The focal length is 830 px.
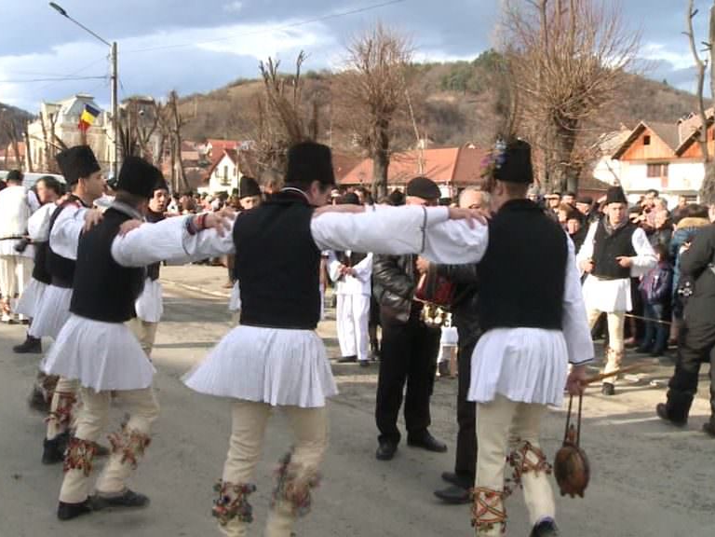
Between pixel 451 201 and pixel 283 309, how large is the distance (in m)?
7.00

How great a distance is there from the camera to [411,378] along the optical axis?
5964 mm

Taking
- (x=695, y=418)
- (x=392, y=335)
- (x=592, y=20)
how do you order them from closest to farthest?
(x=392, y=335), (x=695, y=418), (x=592, y=20)

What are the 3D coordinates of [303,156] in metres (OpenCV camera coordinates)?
(-0.26, -0.54, 3.99)

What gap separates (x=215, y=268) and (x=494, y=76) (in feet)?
30.4

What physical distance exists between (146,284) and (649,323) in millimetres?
6589

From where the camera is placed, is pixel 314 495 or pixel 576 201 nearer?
pixel 314 495

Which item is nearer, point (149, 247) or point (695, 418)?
point (149, 247)

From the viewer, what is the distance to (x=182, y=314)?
42.0ft

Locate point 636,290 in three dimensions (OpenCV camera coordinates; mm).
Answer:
(3652, 287, 10996)

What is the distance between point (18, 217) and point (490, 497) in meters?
8.03

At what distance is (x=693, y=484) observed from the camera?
5541 mm

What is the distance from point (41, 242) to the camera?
23.4ft

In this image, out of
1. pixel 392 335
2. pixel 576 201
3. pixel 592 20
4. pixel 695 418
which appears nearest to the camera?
pixel 392 335

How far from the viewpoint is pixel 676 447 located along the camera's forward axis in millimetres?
6384

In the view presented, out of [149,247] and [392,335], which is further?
[392,335]

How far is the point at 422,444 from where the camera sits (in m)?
6.08

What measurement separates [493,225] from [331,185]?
809 millimetres

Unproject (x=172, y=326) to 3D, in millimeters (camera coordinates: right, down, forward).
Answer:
(-2579, 812, 11503)

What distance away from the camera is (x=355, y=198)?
9738 millimetres

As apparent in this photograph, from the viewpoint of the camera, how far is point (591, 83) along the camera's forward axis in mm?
19652

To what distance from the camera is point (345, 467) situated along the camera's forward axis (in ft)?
18.4

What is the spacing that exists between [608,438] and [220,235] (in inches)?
159
